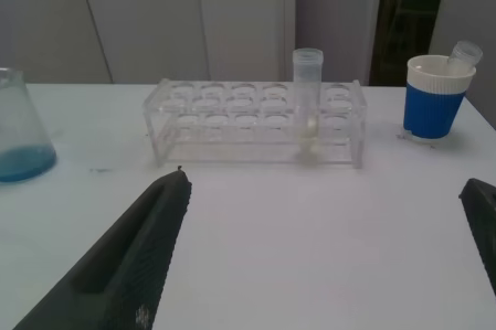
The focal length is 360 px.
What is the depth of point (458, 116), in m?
0.512
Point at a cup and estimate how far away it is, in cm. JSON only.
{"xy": [439, 77], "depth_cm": 39.6}
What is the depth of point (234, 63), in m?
1.238
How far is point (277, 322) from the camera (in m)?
0.263
